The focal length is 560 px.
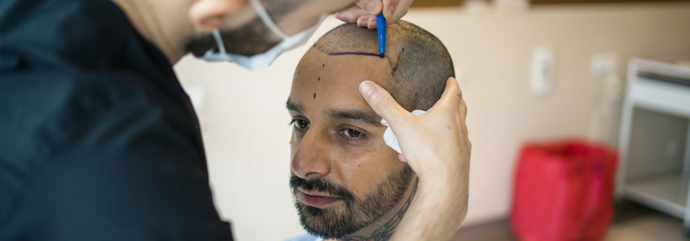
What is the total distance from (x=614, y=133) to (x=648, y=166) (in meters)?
0.31

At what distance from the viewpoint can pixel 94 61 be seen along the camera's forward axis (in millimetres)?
554

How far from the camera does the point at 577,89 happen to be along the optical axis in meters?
2.62

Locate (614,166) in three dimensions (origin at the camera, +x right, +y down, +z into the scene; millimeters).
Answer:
(1267, 217, 2648)

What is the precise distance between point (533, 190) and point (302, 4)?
83.2 inches

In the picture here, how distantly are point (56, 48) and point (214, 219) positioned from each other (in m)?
0.22

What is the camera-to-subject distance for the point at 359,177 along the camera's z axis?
88 centimetres

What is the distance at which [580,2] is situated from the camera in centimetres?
270

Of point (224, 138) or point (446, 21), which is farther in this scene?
point (446, 21)

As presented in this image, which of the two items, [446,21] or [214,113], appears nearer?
[214,113]

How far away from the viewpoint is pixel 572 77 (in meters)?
2.59

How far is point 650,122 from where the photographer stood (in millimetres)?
3027

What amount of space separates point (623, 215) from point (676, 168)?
0.34 metres

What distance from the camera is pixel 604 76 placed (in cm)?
274

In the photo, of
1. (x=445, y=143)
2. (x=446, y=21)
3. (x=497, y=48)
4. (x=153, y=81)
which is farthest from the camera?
(x=497, y=48)

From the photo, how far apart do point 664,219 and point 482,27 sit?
4.38ft

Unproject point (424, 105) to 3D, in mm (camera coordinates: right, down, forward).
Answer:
(127, -25, 897)

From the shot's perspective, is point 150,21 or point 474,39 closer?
point 150,21

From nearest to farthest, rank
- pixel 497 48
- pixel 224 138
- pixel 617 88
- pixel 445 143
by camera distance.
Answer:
pixel 445 143 → pixel 224 138 → pixel 497 48 → pixel 617 88

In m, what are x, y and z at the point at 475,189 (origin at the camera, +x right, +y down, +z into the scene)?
(0.56, 0.29, 2.39)

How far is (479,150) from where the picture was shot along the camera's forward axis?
238 cm

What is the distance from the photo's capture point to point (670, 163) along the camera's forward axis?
2.83m

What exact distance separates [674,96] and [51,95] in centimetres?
268
